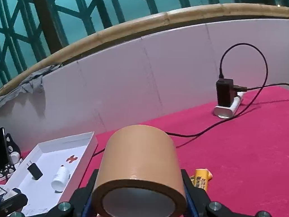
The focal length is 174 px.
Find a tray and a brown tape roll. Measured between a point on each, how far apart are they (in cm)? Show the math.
Tray: at (87, 155), depth ≈ 43.0 cm
Brown tape roll: at (139, 162), depth ≈ 8.2 cm
Difference across the image ≈ 14.5 cm
Depth difference = 43.0 − 8.2 = 34.8 cm
Straight-line distance = √(difference across the image² + depth difference²) = √(14.5² + 34.8²) = 37.7 cm
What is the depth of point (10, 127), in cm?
55.9
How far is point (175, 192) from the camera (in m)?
0.079
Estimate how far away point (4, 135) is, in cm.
50.0
